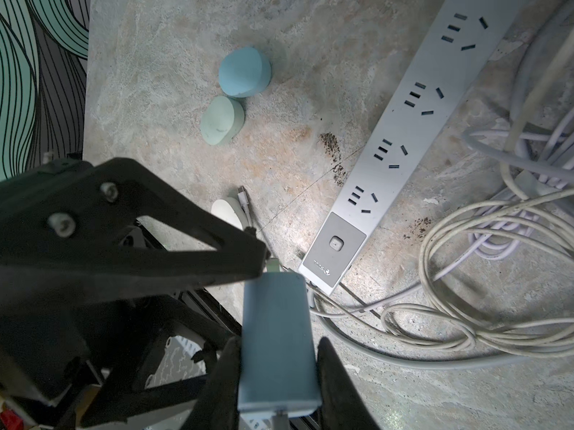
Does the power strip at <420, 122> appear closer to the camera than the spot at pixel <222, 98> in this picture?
yes

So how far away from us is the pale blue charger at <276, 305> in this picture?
Depth: 9.3 cm.

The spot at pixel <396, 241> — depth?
Depth: 24.5 cm.

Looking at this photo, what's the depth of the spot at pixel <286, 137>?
Roughly 27.1 cm.

